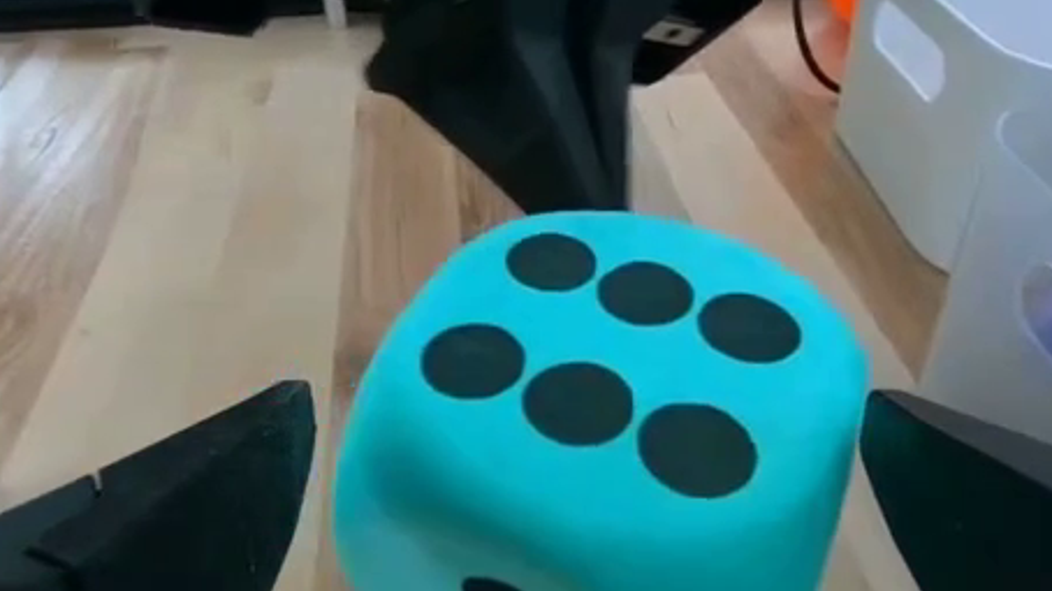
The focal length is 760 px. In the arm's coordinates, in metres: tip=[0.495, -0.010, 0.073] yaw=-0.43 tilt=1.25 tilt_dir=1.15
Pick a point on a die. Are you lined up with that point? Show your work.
Die: at (605, 420)
Going straight down, the gripper lands at: (595, 416)
Gap right in the picture ≈ 0.000 m
Gap up in the picture ≈ -0.008 m
Picture right, in the arm's axes = (cos(yaw), sin(yaw)) = (cos(-0.43), sin(-0.43)) = (0.909, -0.417)
Picture up, in the arm's axes = (-sin(yaw), cos(yaw)) = (0.417, 0.909)
Move = gap right × picture right + gap up × picture up = 0.000 × (0.909, -0.417) + (-0.008) × (0.417, 0.909) = (-0.003, -0.007) m
New position = tip + move = (0.495, -0.010) + (-0.003, -0.007) = (0.492, -0.017) m
Distance to move = √((-0.003)² + (-0.007)²) = 0.008 m
Lined up (within 0.02 m)? 0.008 < 0.02, so yes
